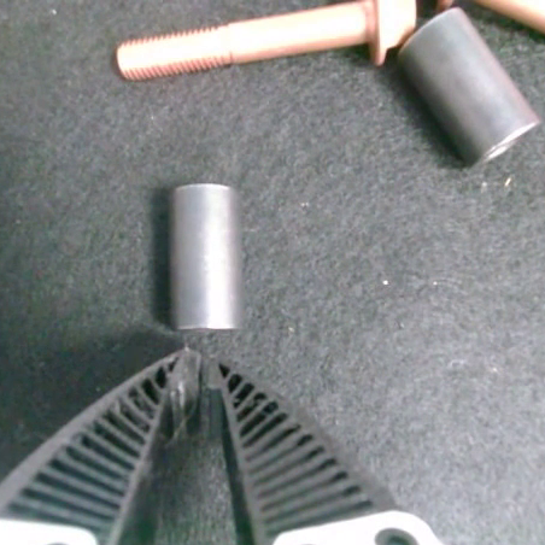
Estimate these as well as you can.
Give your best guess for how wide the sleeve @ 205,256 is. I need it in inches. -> I'd put it at 0.7 inches.
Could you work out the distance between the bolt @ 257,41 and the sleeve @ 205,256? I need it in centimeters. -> It's about 6.0 centimeters.
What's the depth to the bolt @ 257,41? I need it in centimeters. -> It's about 14.5 centimeters away.
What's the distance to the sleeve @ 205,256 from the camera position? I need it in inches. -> About 5.2 inches from the camera.
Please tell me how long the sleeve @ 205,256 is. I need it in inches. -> Estimated 1.4 inches.
